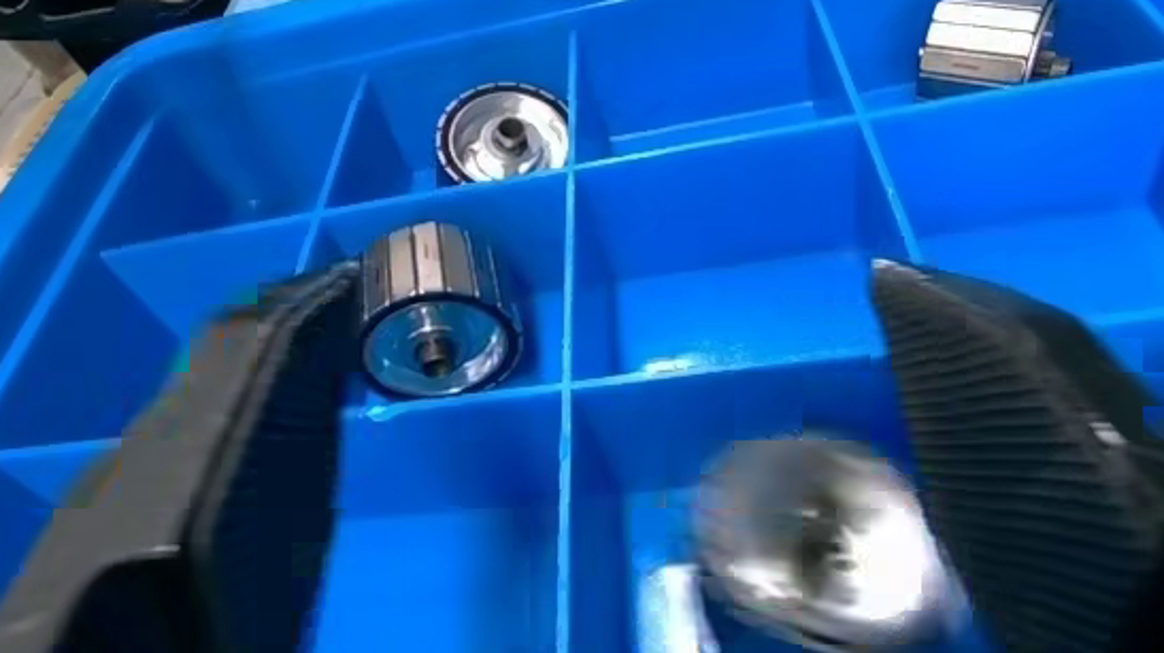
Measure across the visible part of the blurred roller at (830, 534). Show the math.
Physical size ≈ 2.7 cm
Opposite edges: (795, 642), (861, 445)
Size in pixels = sqrt((861 - 795)^2 + (642 - 445)^2) = 208 px
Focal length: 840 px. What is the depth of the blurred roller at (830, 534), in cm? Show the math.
Depth = focal length * physical size / size in pixels = 840 * 2.7 / 208 = 10.9 cm
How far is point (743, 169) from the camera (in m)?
0.152
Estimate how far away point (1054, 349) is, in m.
0.072
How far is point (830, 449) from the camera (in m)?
0.116
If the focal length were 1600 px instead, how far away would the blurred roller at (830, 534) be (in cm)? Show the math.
Depth = focal length * physical size / size in pixels = 1600 * 2.7 / 208 = 20.8 cm
